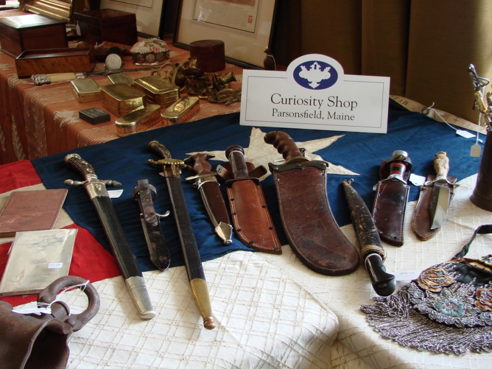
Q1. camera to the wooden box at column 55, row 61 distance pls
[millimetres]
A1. roughly 2128 mm

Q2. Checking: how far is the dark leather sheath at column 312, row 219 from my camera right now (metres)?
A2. roughly 1.312 m

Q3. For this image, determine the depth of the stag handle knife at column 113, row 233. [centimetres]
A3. roughly 128.4 cm

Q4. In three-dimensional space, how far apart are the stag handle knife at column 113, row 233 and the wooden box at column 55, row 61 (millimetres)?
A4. roughly 1007 mm

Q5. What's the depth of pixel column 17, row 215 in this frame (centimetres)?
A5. roughly 133.3 cm

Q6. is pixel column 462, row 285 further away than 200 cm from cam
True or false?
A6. false

